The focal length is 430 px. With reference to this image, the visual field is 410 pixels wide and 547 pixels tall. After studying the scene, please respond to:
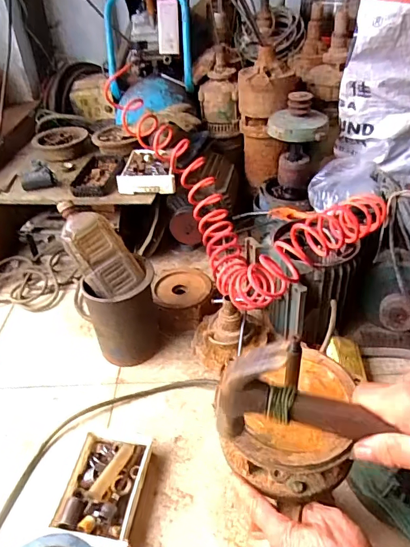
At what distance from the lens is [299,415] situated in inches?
13.15

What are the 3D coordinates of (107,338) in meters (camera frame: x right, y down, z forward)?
(-0.188, 0.125, 0.828)

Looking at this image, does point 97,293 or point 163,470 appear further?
point 97,293

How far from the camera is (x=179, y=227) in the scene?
3.532ft

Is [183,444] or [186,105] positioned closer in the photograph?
[183,444]

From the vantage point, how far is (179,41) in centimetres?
124.5

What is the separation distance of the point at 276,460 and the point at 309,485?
0.060 metres

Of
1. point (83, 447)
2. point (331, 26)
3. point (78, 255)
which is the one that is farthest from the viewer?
point (331, 26)

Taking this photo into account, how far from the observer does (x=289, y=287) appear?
30.36 inches

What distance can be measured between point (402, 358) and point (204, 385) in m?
0.382

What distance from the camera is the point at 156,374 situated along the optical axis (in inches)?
33.07

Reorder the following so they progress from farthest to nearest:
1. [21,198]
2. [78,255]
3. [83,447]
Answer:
[21,198] > [78,255] > [83,447]

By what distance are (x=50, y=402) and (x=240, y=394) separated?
614mm

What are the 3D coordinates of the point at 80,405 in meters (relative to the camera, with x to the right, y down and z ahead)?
(-0.237, 0.252, 0.818)

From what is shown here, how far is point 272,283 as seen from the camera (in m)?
0.791

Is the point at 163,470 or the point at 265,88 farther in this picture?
the point at 265,88

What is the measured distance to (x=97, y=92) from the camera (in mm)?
1512

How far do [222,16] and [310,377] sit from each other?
132.1cm

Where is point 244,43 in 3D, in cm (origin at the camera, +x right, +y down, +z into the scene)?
(12.6, -73.5, 137.0)

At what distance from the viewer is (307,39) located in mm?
1385

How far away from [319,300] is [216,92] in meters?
0.742

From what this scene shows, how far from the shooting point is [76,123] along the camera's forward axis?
1284mm

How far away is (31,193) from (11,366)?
426 mm
